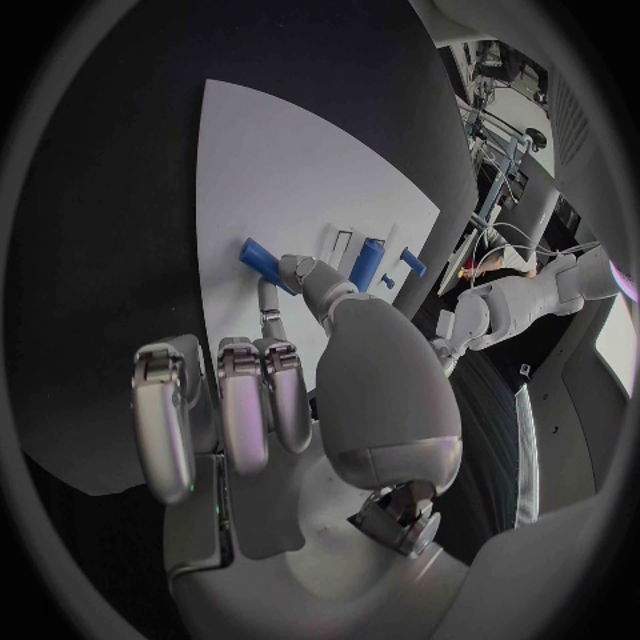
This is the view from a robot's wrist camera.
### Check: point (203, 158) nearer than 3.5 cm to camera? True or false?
false

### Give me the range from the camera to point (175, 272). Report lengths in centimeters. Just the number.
10.0

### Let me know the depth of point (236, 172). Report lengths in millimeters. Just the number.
89

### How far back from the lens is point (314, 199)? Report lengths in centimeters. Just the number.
13.2

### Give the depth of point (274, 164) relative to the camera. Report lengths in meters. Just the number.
0.099

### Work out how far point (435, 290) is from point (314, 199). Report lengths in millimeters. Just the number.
2025

